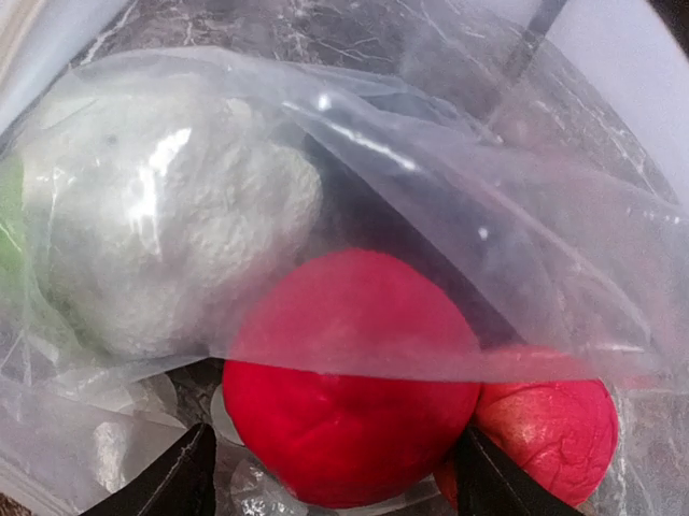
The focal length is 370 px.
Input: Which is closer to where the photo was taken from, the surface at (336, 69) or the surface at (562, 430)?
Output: The surface at (562, 430)
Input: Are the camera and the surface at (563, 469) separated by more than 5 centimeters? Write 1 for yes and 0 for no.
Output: 1
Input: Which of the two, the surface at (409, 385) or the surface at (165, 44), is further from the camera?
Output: The surface at (165, 44)
